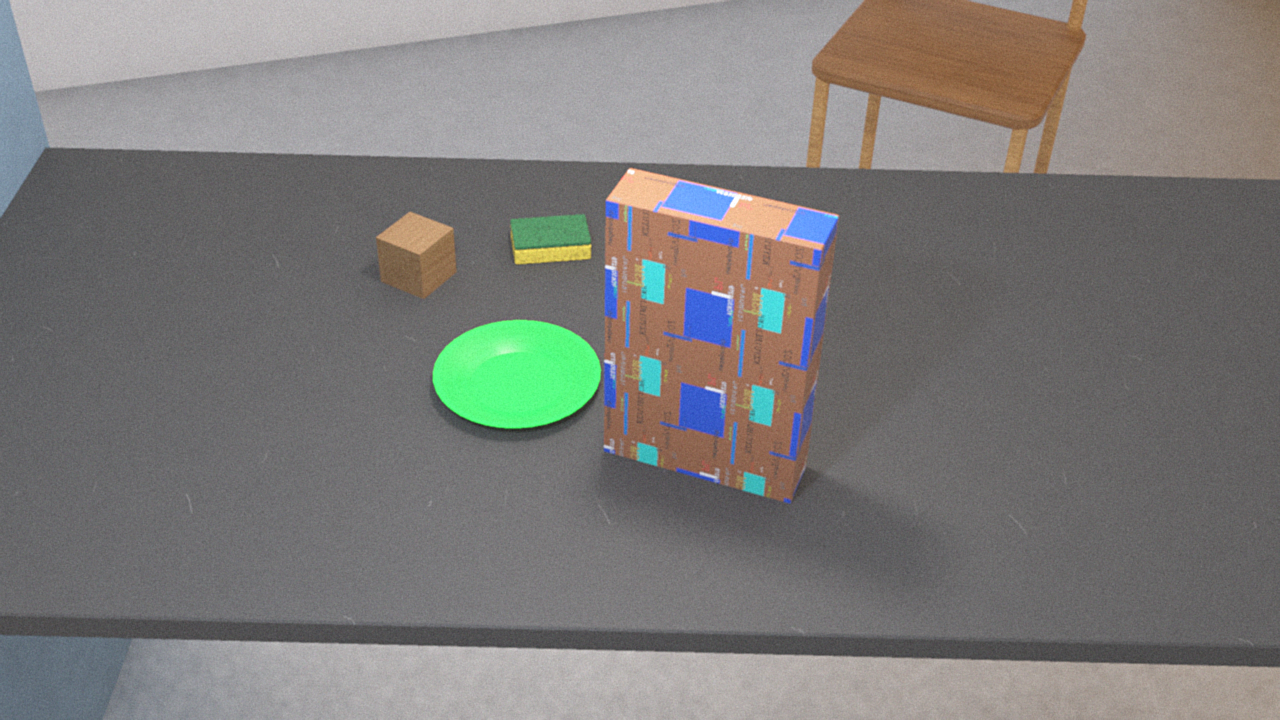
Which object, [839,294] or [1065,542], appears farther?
[839,294]

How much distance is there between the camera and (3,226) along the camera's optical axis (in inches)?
66.75

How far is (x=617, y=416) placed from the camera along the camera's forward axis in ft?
4.541

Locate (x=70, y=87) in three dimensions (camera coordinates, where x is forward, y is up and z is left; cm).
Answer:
(349.6, 66.1, 138.1)

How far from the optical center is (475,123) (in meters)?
3.406

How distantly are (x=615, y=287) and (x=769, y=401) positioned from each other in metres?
0.173

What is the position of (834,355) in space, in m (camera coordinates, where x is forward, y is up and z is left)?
(1.544, 0.005, -0.208)

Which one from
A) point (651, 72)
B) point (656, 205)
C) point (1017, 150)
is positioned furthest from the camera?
point (651, 72)

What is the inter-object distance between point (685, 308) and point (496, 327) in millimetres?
332

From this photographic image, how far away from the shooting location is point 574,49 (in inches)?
145.78

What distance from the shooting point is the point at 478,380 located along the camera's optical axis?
4.898ft

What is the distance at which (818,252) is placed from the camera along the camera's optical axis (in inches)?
46.65

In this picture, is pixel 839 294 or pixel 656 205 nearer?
pixel 656 205

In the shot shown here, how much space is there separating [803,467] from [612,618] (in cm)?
25.8

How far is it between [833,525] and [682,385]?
194mm

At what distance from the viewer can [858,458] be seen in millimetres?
1420

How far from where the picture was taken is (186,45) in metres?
3.527
